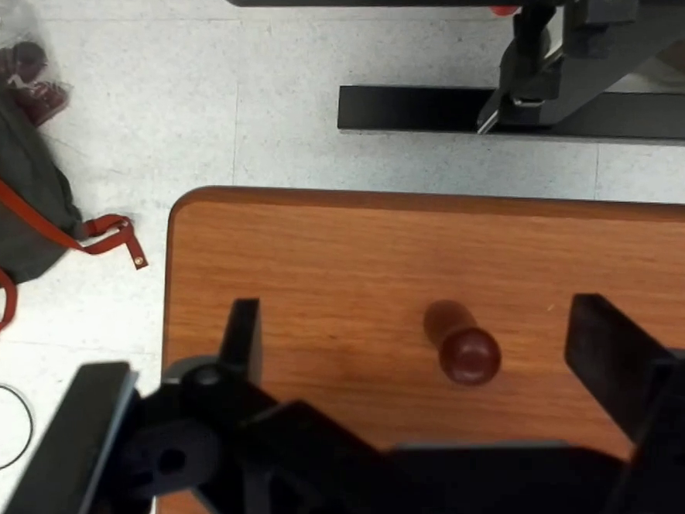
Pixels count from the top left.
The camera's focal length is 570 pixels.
How far into the scene is the spot at pixel (38,183), counting from the camera? Use centimetres.

96 centimetres

farther from camera: the spot at pixel (270,94) than the spot at pixel (436,262)? True or false?

true

Does the spot at pixel (57,481) appear deeper in the image than the spot at pixel (35,101)? True or false?

false

Tell me if the spot at pixel (270,229) is nearer to the camera than 18 centimetres. True or false?

false

